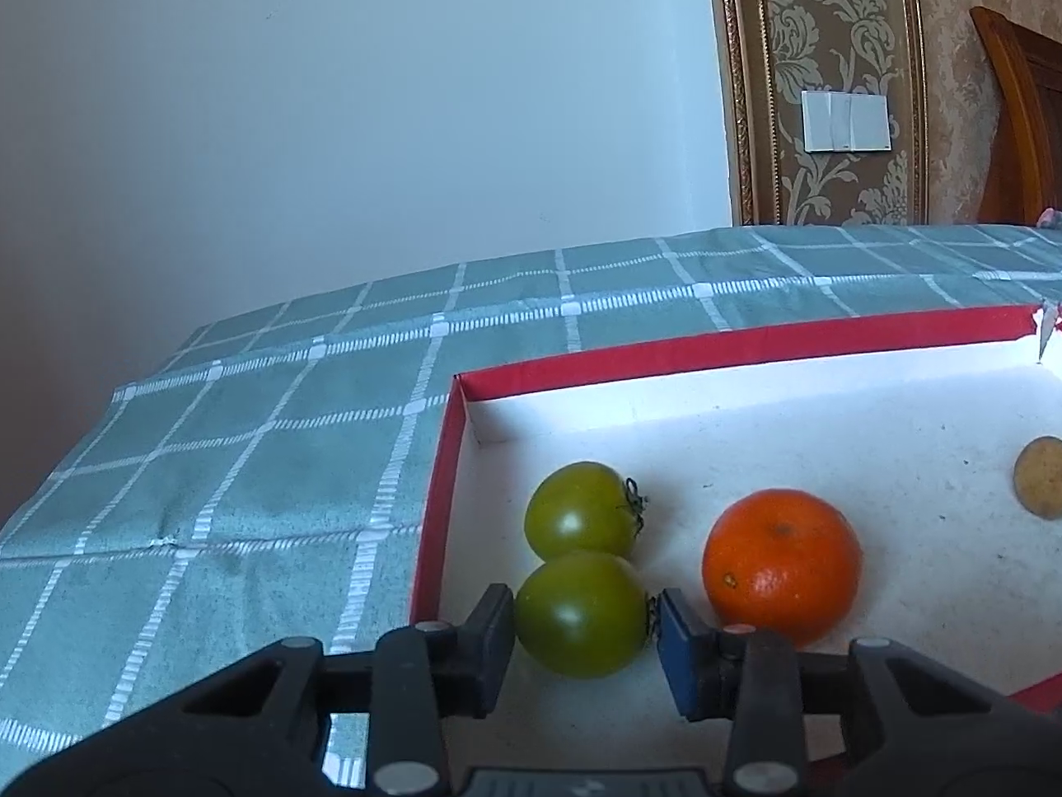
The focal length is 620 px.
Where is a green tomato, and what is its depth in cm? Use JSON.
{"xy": [579, 613], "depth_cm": 13.6}
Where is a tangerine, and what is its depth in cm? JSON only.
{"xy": [780, 564], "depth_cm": 14.5}
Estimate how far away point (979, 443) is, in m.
0.23
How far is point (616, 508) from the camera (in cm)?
18.1
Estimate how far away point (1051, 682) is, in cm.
10.1
